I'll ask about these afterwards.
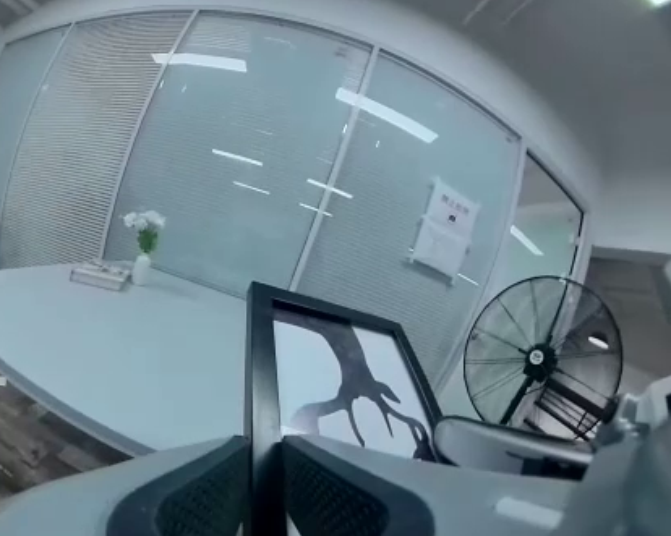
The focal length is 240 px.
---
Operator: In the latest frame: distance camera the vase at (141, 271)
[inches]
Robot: approx. 27.8 inches
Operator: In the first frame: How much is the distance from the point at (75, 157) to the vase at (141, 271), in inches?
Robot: approx. 42.9 inches
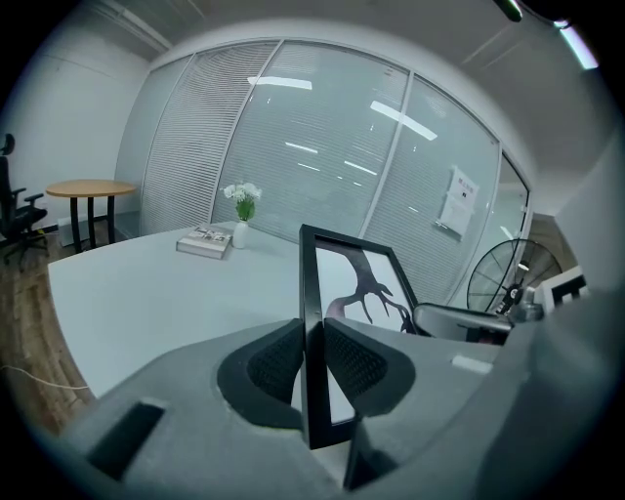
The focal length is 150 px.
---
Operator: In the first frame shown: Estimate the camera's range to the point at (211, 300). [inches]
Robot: approx. 35.9 inches
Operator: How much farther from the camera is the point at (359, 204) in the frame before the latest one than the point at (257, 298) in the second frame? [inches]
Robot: 37.2 inches
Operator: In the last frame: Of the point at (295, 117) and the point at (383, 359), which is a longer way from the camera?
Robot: the point at (295, 117)
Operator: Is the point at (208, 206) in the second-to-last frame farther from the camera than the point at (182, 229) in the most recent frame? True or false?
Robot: true
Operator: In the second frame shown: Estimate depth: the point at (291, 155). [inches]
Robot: approx. 33.8 inches
